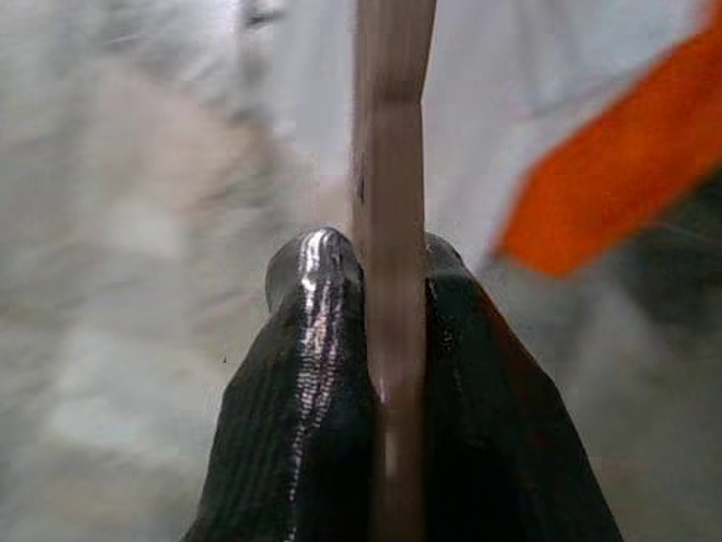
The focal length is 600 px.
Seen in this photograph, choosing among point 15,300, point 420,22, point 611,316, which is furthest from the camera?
point 611,316

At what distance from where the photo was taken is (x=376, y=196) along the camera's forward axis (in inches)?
2.62

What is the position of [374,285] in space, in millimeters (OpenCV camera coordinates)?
(1, 2, 66)

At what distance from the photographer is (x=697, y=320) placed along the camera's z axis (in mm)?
978

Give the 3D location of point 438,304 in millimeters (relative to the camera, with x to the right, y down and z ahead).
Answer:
(9, 4, 69)

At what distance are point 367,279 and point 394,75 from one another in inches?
0.91

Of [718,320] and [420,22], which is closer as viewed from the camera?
[420,22]

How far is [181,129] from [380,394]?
3.093ft

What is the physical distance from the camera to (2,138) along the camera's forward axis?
85.4 centimetres

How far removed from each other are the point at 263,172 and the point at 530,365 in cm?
89.2

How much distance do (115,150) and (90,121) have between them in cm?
7.0

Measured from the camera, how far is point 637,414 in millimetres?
892

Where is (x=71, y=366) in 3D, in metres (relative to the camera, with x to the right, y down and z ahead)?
(-0.381, 0.126, 0.765)

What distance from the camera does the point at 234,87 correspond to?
993mm

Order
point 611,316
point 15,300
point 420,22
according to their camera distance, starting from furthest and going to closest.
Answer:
point 611,316
point 15,300
point 420,22

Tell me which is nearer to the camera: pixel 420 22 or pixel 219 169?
pixel 420 22

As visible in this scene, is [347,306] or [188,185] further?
[188,185]

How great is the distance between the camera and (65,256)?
80.7 centimetres

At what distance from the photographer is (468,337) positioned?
0.07m

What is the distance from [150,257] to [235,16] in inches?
20.65

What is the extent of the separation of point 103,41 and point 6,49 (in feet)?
0.51

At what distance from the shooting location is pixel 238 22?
1073 mm

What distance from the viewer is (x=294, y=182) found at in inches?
36.59
